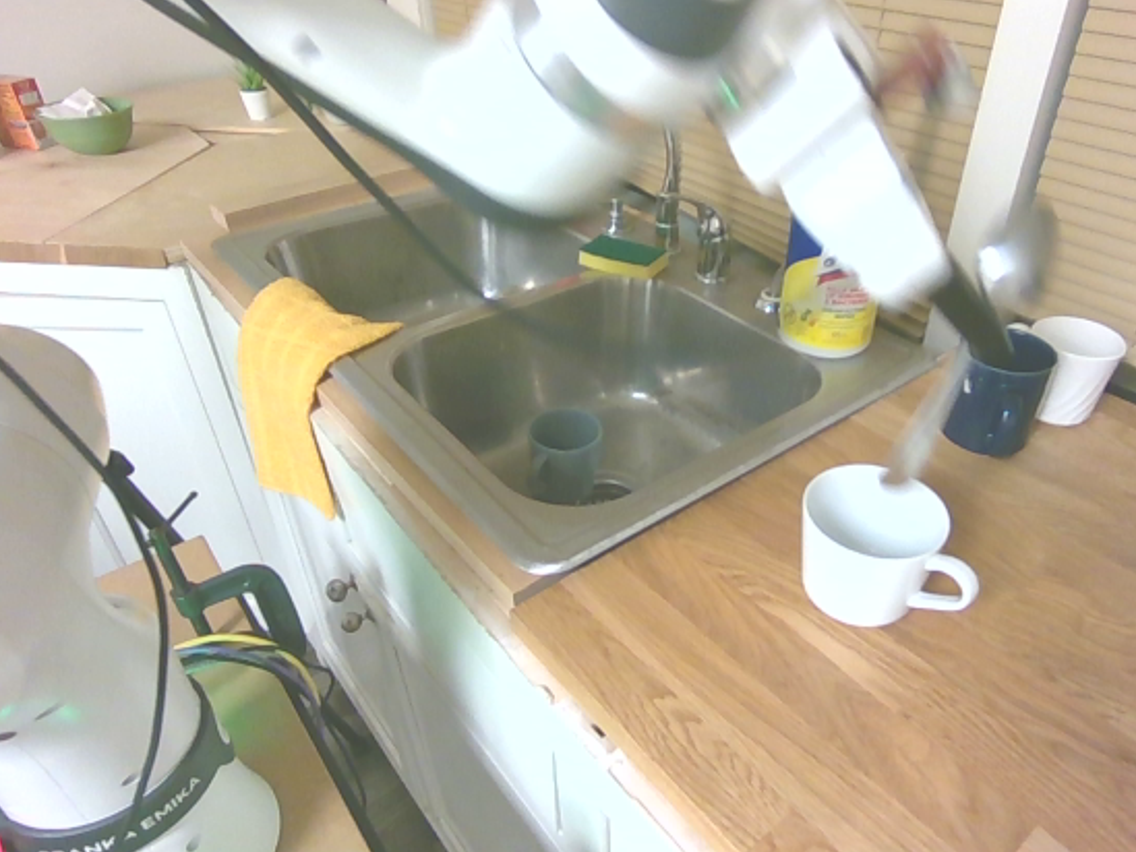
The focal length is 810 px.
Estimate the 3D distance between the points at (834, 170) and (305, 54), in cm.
23.5
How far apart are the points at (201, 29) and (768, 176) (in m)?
0.251
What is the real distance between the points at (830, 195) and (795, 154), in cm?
2.6
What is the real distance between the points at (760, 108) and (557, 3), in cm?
10.4
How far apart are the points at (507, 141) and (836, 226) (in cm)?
15.5
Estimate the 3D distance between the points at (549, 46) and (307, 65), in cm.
10.9
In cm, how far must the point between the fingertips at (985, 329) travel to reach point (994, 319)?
1.3
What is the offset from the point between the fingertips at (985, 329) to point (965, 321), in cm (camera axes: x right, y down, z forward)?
-1.7, -0.3, -1.0
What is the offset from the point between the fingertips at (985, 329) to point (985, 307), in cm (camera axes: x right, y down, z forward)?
-0.8, -1.1, -1.7
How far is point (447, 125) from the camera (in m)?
0.380
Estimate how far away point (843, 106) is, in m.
0.361
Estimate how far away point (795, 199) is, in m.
0.372
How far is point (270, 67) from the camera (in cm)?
35.2
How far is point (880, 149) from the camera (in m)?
0.354
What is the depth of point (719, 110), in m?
0.406
